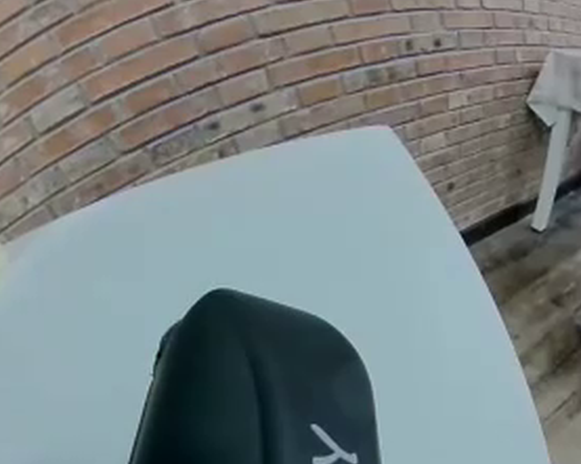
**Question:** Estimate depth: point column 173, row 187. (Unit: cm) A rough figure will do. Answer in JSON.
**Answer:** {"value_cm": 40}

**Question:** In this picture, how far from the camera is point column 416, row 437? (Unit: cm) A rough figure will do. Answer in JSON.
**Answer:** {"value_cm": 10}

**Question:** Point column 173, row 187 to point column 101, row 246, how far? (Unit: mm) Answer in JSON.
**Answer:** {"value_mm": 119}

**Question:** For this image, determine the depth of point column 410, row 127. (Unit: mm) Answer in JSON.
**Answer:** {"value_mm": 964}

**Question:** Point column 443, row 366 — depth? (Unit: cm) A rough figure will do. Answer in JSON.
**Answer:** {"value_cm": 13}

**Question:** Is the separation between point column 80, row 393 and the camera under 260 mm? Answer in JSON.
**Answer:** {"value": true}

